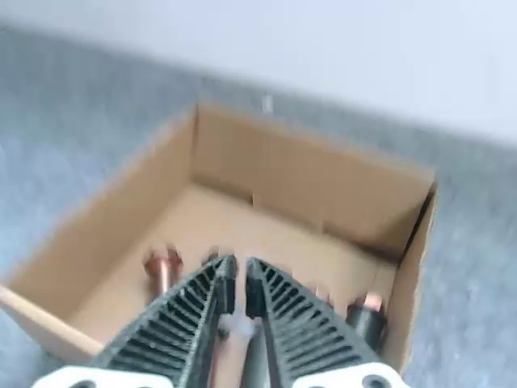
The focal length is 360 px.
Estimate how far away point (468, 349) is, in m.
0.19
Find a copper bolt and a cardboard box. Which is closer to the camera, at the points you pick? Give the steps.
Copper bolt: pixel (162, 266), depth ≈ 19.1 cm
Cardboard box: pixel (340, 214), depth ≈ 22.3 cm
Comparison: 19.1 < 22.3
Answer: copper bolt
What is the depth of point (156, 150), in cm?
21.1
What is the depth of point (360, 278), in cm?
21.3
